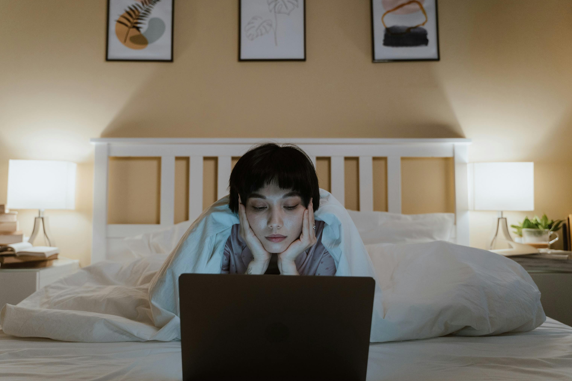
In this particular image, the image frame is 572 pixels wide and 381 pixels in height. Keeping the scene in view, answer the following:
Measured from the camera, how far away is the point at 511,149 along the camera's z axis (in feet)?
6.96

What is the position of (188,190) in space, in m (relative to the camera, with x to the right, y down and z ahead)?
(-0.48, 0.00, 2.09)

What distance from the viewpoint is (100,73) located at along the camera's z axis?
2.10 m

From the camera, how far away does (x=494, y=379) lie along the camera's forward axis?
718 mm

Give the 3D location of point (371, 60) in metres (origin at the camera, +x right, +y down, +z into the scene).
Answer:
(0.42, -0.64, 2.14)

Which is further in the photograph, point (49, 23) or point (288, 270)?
point (49, 23)

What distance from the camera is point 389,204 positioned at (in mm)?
2058

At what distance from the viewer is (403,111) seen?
2127 millimetres

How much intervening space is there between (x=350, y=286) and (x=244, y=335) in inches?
6.5

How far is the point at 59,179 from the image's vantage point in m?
1.90

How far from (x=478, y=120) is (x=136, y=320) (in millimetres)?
1819

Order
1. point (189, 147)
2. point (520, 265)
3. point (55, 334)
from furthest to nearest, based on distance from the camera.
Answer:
1. point (189, 147)
2. point (520, 265)
3. point (55, 334)

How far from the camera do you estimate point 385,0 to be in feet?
6.94

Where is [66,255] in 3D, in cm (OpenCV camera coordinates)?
(-105, 31, 206)

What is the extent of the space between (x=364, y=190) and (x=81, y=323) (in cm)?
141

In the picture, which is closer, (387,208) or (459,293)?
(459,293)

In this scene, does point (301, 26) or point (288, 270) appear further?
point (301, 26)

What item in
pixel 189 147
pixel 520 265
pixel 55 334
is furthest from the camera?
pixel 189 147

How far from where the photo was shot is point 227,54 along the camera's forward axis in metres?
2.12

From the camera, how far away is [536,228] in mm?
1969

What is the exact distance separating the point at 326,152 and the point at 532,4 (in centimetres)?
127

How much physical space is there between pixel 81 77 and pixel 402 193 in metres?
1.68

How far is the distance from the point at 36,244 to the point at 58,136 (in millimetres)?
523
